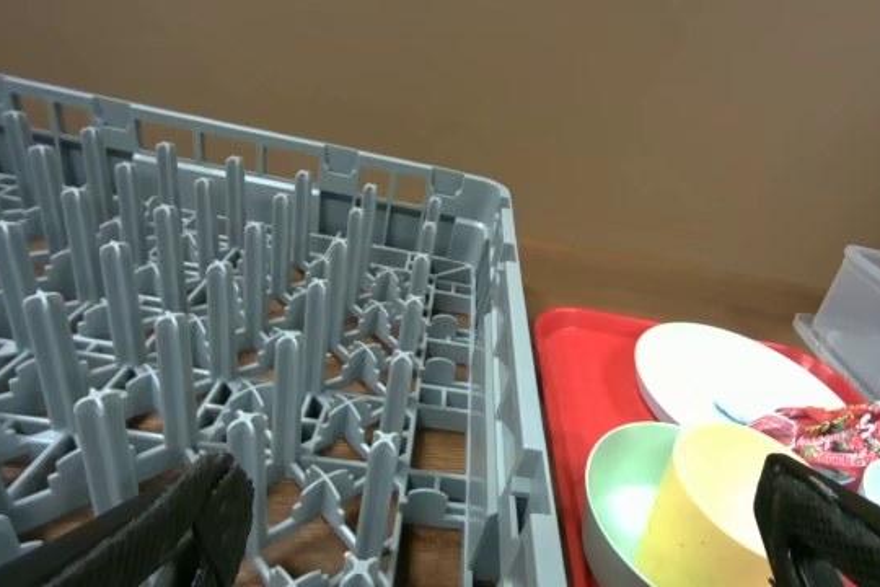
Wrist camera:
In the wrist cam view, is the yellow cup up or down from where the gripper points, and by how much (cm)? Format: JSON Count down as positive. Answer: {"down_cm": 11.8}
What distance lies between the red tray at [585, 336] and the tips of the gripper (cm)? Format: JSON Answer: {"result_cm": 38.8}
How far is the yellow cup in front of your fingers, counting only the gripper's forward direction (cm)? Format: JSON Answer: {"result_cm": 7.9}
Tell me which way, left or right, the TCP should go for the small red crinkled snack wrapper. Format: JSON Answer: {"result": "right"}
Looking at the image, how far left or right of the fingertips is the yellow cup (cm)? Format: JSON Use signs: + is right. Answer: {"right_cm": 8.3}
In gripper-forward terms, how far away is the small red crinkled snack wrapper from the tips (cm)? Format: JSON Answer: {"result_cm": 21.7}
